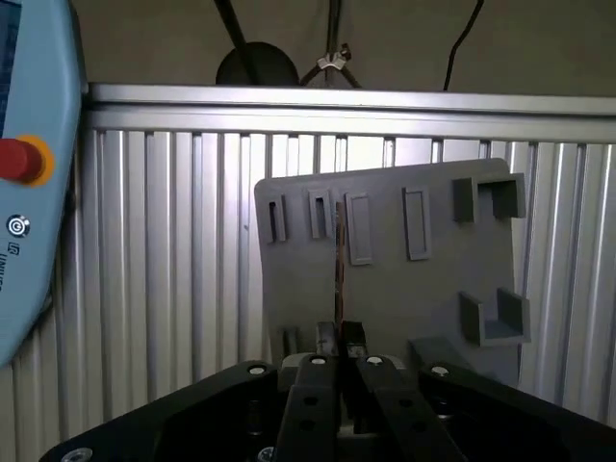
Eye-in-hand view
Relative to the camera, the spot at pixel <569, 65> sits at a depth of 102.6 centimeters.
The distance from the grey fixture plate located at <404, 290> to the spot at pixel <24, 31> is 34.0 centimeters.
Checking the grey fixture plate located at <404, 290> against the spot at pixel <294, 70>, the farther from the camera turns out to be the spot at pixel <294, 70>.
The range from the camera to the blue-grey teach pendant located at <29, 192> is 27.7 centimeters.
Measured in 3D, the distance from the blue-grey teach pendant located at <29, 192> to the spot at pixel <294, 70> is 88.5 centimeters.
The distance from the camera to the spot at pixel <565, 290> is 32.0 centimeters.
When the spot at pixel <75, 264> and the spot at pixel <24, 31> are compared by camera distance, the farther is the spot at pixel <75, 264>.
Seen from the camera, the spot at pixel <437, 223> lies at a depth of 30.8 centimeters.
